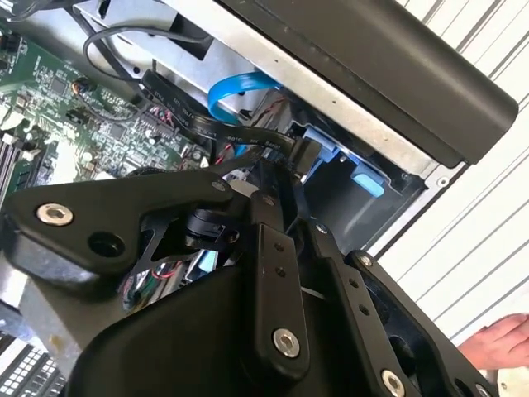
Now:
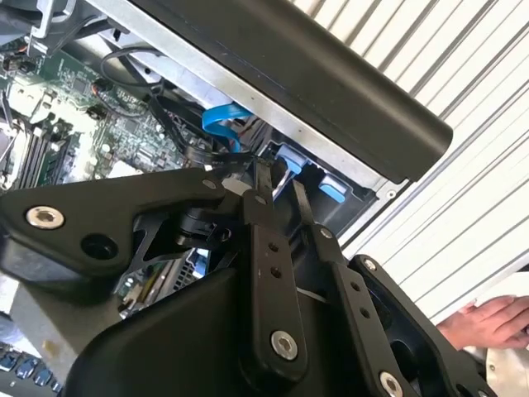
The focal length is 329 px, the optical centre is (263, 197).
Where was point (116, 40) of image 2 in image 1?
[102, 17]
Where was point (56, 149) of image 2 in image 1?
[29, 158]
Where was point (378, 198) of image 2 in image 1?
[426, 188]
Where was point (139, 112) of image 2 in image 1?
[126, 115]
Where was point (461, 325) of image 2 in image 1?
[471, 346]
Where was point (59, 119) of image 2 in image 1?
[35, 126]
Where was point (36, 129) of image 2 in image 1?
[6, 136]
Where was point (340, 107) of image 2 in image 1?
[386, 69]
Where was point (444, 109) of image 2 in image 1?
hidden
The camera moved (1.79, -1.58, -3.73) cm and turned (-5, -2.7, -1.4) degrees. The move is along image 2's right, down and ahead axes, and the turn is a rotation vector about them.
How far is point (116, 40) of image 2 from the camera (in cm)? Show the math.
In image 1: (102, 17)
Lens distortion: small
Corrected for the turn = (102, 17) rotated by (5, 2.7, 1.4) degrees = (118, -22)
Parallax in y = -22 − 40 = -62 px
Pixels from centre = -22 − 197 = -219 px
Depth = (focal length × move down − pixels from centre × move ahead) ÷ parallax = (329 × (-1.58) − (-219) × (-3.73)) ÷ (-62) = (-519.82 − 816.87) ÷ (-62) = -1336.69 ÷ (-62) = 21.6 cm
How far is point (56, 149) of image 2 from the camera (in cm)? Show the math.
In image 1: (29, 158)
Lens distortion: small
Corrected for the turn = (29, 158) rotated by (5, 2.7, 1.4) degrees = (50, 125)
Parallax in y = 125 − 149 = -24 px
Pixels from centre = 125 − 197 = -72 px
Depth = (focal length × move down − pixels from centre × move ahead) ÷ parallax = (329 × (-1.58) − (-72) × (-3.73)) ÷ (-24) = (-519.82 − 268.56) ÷ (-24) = -788.38 ÷ (-24) = 32.8 cm
